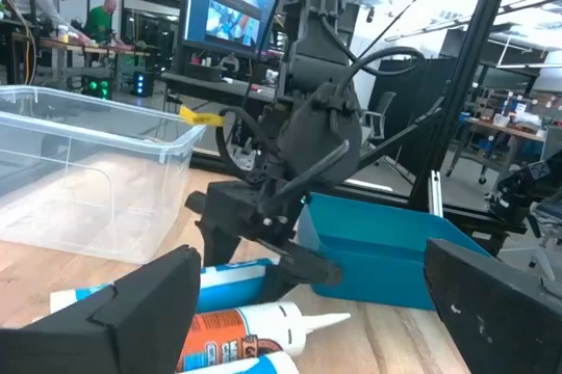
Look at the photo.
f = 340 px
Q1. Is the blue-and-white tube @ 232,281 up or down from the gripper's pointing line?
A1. down

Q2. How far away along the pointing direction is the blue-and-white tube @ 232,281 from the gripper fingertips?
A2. 16.0 centimeters

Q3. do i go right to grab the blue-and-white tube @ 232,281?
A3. no

